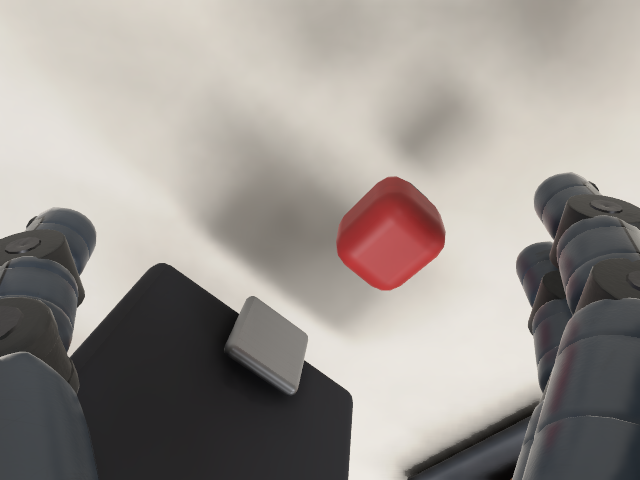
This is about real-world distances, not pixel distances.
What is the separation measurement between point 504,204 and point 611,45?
93mm

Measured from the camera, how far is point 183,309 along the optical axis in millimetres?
201

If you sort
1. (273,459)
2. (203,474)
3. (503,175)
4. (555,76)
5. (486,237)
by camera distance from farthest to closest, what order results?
(486,237), (503,175), (555,76), (273,459), (203,474)

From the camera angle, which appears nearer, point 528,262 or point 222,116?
point 528,262

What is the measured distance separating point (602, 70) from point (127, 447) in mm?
271

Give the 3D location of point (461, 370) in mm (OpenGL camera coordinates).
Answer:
(108, -100, -317)

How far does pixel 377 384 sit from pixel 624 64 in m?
0.26

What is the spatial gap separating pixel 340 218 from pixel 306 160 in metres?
0.04

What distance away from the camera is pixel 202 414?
0.17 meters

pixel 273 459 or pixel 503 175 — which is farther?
pixel 503 175

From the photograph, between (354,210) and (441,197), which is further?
(441,197)

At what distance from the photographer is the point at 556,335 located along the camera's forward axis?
0.314 feet

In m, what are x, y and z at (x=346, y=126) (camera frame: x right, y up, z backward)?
(0.015, 0.065, -0.239)

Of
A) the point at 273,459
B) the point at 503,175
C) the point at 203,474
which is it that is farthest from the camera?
the point at 503,175

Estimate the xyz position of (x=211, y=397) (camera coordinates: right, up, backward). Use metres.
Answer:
(-0.047, -0.068, -0.179)

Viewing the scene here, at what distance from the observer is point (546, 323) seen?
0.10 m

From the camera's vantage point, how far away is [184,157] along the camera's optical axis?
0.26 meters

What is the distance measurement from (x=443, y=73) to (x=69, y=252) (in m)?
0.20

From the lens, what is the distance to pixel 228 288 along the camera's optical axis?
1.004 feet

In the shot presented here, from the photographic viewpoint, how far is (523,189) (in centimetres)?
24.4

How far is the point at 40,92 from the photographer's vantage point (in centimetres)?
25.1

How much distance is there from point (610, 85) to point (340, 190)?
15.2 centimetres

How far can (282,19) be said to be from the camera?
216mm
